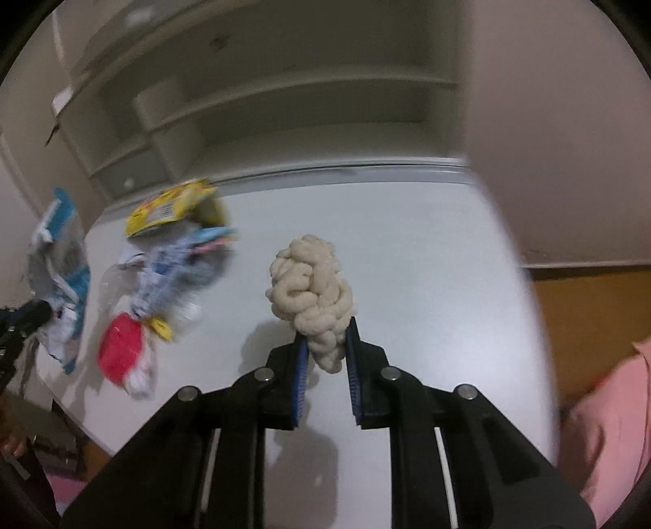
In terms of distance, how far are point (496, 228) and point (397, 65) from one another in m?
0.303

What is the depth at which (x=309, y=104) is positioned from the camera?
0.407 meters

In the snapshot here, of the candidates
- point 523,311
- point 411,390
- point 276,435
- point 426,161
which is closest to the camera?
point 411,390

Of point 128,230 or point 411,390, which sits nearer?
point 411,390

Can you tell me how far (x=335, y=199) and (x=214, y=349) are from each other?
0.660 ft

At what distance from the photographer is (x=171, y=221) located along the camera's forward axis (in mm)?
187

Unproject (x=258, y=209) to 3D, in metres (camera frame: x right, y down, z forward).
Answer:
(-0.081, -0.069, 0.286)

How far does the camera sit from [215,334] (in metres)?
0.200

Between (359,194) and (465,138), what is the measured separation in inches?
14.33

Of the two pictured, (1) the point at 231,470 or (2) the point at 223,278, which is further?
(2) the point at 223,278

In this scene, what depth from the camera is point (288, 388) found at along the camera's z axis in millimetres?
71

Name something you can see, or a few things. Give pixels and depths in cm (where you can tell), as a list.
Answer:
- pink fabric [610, 427]
- small yellow scrap [161, 327]: 19.6 cm

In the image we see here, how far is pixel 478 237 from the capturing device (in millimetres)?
220

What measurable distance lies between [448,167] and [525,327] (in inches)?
9.06

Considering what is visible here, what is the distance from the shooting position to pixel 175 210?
183 mm

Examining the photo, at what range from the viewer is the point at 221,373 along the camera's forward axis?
0.588 feet

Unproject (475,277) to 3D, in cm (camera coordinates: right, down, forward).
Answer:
(13.4, 1.0, 19.6)

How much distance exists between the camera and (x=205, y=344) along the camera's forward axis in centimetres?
19.6
